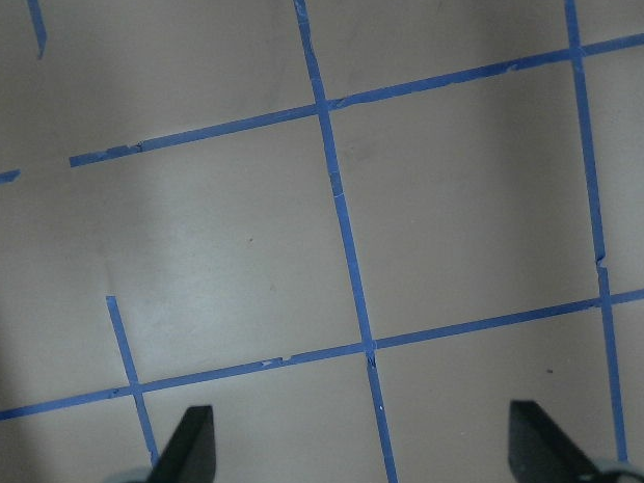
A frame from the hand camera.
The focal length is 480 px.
**How far into the scene is point column 484, row 69, counting from the camera, in inches?**
17.5 inches.

**How far off is point column 139, row 311 from whoever took this picture, in inches?**
19.3 inches.

**Looking at this photo, what's the depth of point column 270, row 253, in inches?**
18.8 inches.

**Work out how far point column 598, row 458 is from the camera's viewpoint. Report lengths in inches.**
19.8 inches.

**how far away is point column 139, row 311 from point column 414, row 51
Report lengths in inches.**
14.5 inches.

**Judging from the image, how far is point column 484, row 69 from point column 74, row 350, in inches?**
19.3 inches.

**Work out how far point column 270, row 253 is from point column 598, row 458. Report lengths in inches.**
15.9 inches.

**Please tell me the depth of point column 414, row 51 as seen from the camera. Report lengths in inches.**
17.5 inches.

